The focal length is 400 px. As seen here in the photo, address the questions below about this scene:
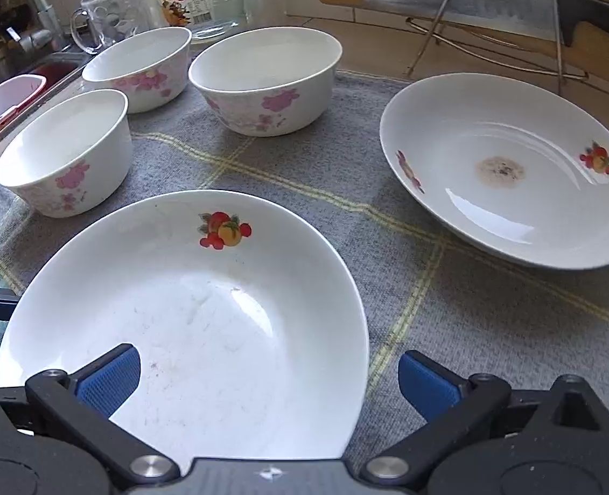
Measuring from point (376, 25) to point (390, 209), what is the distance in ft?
1.019

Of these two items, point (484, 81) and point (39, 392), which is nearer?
point (39, 392)

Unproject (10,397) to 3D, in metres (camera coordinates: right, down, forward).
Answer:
(-0.068, 0.035, 0.070)

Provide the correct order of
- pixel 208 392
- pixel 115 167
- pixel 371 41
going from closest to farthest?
pixel 208 392
pixel 115 167
pixel 371 41

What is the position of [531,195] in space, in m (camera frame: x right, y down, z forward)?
(0.145, -0.034, 0.225)

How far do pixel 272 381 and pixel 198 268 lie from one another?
77mm

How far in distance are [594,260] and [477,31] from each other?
222 mm

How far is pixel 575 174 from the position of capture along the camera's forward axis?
23.2cm

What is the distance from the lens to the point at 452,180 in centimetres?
23.8

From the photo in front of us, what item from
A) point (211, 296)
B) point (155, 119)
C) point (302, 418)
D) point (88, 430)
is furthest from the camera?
point (155, 119)

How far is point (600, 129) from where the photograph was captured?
0.224 m

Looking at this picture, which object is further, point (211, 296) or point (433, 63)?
point (433, 63)

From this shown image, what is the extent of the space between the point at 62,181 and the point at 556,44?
14.76 inches

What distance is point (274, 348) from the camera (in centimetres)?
18.0

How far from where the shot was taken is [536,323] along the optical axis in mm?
179

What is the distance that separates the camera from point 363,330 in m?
0.151

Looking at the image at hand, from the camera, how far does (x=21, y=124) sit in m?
0.388

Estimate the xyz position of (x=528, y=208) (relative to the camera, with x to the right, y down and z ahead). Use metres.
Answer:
(0.139, -0.024, 0.219)

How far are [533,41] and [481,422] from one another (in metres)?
0.314

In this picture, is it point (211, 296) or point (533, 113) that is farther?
point (533, 113)

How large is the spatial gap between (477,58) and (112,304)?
0.390 metres

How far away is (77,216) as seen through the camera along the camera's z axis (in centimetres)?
25.6

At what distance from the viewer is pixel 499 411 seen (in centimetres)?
7.8
